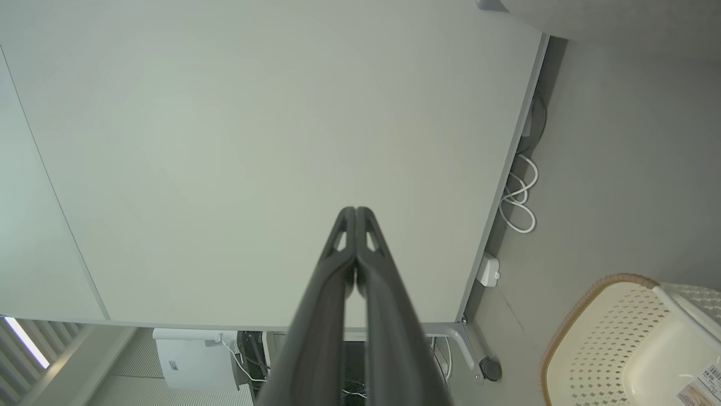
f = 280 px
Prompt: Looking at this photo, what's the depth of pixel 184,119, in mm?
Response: 601 millimetres

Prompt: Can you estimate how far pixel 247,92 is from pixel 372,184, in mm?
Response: 351 millimetres

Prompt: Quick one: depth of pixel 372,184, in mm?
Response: 700 millimetres

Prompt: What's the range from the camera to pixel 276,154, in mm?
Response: 650 millimetres

